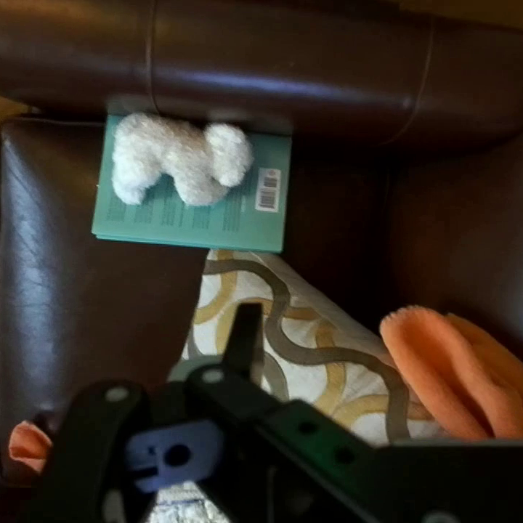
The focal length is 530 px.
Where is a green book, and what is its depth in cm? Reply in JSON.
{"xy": [242, 224], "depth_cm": 69.9}
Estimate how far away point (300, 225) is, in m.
0.73
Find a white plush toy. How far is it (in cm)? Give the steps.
Position in the image: (161, 146)
Endpoints: (112, 158), (252, 160)
Size in the image = sqrt((252 - 112)^2 + (160 - 158)^2) = 140 px
Real size: about 16.7 cm
Depth = focal length * real size / size in the image = 530 * 16.7 / 140 = 63.2 cm
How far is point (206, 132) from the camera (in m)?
0.66
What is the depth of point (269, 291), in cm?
64.3
